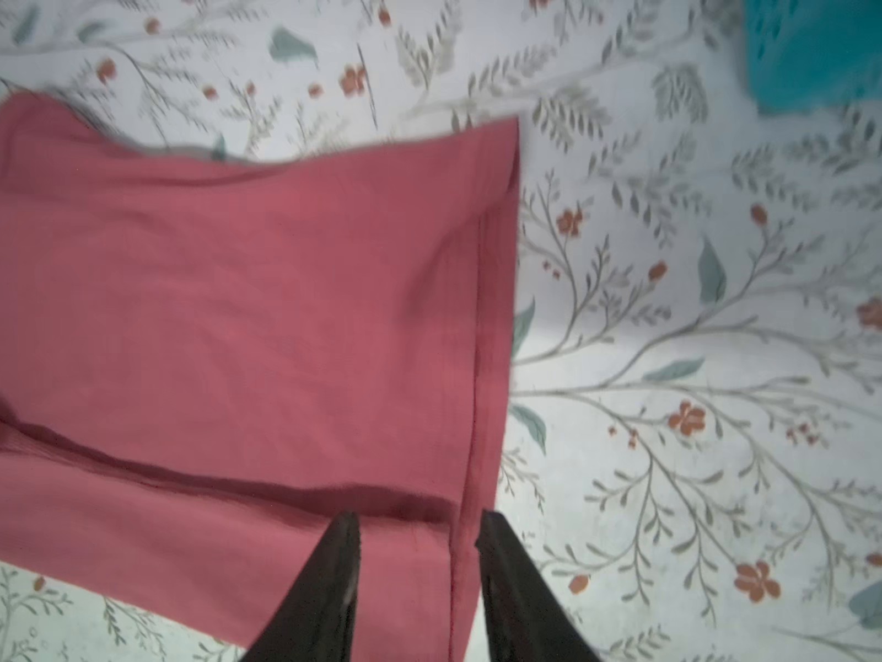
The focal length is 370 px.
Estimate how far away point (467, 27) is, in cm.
20.1
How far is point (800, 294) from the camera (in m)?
0.172
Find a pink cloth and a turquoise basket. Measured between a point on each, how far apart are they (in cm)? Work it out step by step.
Pink cloth: at (226, 343), depth ≈ 22.1 cm
Turquoise basket: at (829, 51), depth ≈ 12.9 cm
Offset in the image plane ≈ 27.7 cm
Depth offset = 22.1 − 12.9 = 9.2 cm
Straight-line distance = √(offset in the image plane² + depth offset²) = √(27.7² + 9.2²) = 29.2 cm
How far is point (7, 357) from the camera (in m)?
0.251
